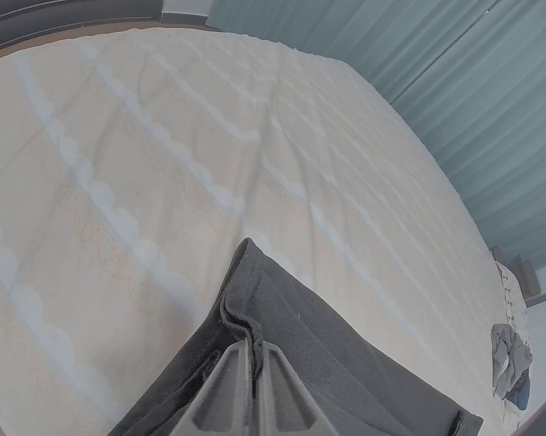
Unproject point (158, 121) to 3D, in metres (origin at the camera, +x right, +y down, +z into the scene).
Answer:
(-0.108, -0.095, 0.184)

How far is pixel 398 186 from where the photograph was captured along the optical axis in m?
0.414

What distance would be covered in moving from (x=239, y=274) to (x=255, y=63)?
0.393 meters

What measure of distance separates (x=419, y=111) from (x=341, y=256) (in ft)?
4.713

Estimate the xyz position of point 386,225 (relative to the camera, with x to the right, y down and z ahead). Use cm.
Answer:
(16.8, 0.9, 30.6)

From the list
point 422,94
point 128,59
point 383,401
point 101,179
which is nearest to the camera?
point 101,179

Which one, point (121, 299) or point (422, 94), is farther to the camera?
point (422, 94)

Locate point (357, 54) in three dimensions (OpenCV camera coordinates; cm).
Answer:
(56.5, -107.5, 120.3)

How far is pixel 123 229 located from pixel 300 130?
266mm

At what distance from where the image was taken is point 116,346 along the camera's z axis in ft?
0.296

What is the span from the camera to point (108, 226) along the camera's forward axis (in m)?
0.119

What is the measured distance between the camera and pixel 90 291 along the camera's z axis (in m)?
0.096

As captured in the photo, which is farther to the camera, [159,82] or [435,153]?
[435,153]

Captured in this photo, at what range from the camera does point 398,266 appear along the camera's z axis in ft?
0.904

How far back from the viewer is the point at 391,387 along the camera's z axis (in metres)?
0.169

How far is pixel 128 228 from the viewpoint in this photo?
126 mm

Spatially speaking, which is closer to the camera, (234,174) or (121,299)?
(121,299)

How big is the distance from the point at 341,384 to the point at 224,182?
199mm

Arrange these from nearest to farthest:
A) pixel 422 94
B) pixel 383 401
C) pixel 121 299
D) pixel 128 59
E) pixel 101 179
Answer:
pixel 121 299
pixel 101 179
pixel 383 401
pixel 128 59
pixel 422 94

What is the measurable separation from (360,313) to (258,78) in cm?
37.0

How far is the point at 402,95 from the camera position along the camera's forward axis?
3.826 ft

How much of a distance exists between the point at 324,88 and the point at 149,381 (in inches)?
24.30

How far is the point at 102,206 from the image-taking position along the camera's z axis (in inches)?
4.80
